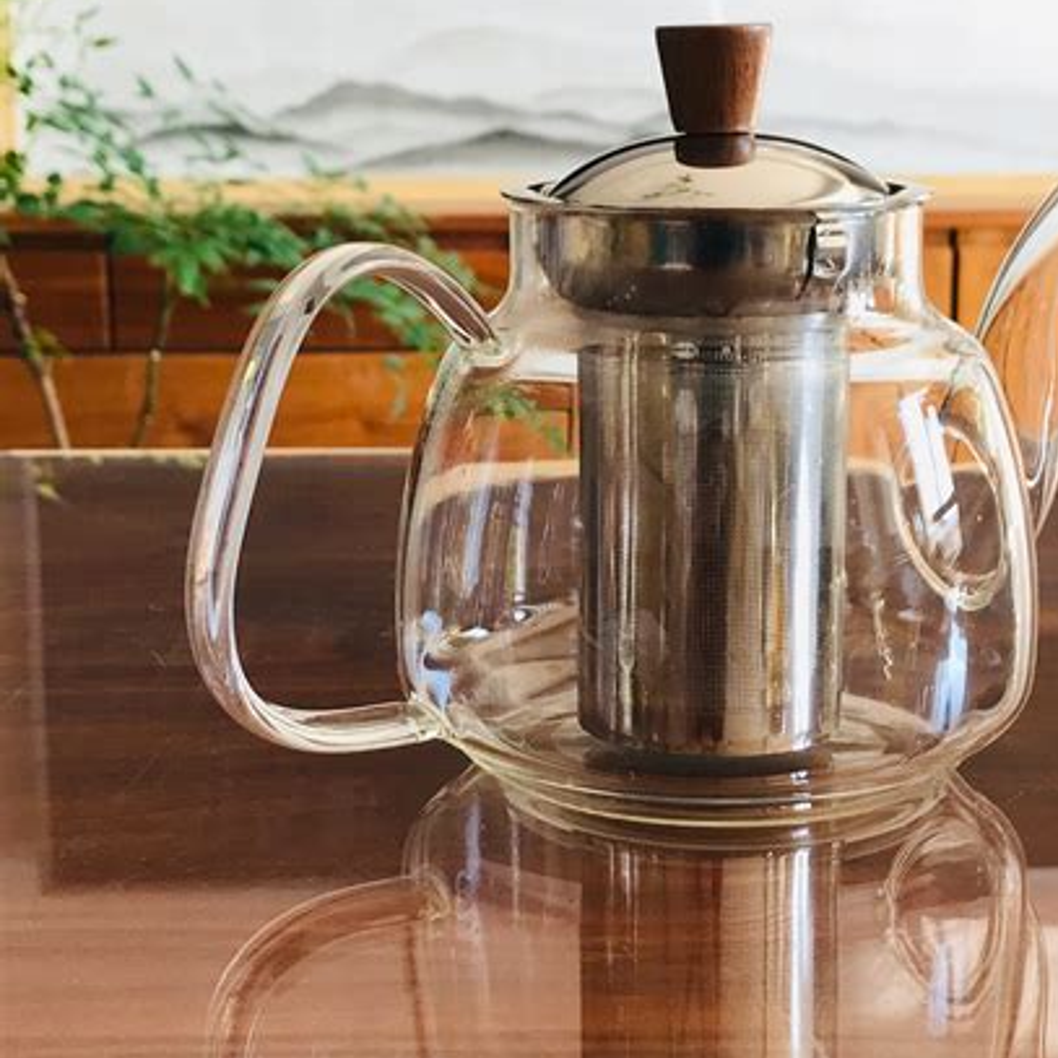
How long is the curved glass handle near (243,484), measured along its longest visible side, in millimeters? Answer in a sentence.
At its longest, the curved glass handle near (243,484) measures roughly 99 mm.
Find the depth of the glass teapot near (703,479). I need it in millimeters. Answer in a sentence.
Measured from the camera, the glass teapot near (703,479) is 707 mm away.
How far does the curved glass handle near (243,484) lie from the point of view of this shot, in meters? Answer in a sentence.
The curved glass handle near (243,484) appears at a camera distance of 0.707 m.
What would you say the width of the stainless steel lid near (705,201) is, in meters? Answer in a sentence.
To fit around the stainless steel lid near (705,201), the fingers should spread 0.079 m.
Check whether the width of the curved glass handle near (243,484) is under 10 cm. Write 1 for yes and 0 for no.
1
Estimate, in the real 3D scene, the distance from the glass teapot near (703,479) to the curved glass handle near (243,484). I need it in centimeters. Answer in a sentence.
The distance of the glass teapot near (703,479) from the curved glass handle near (243,484) is about 9.3 cm.
